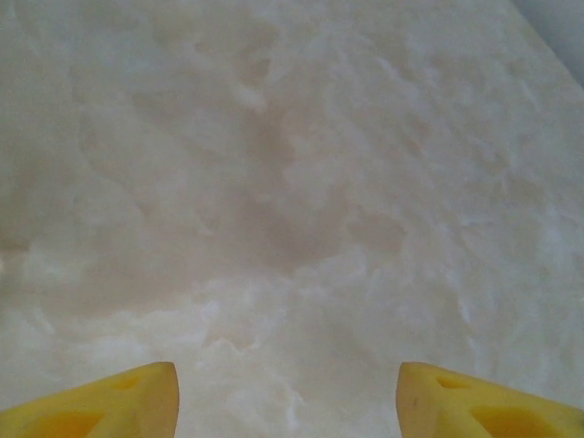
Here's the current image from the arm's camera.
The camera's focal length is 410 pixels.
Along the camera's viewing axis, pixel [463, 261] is 0.251 meters out.
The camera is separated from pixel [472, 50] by 0.284 meters.
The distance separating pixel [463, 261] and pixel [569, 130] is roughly 0.151 meters.
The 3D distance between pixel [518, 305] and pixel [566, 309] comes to 0.045 meters.
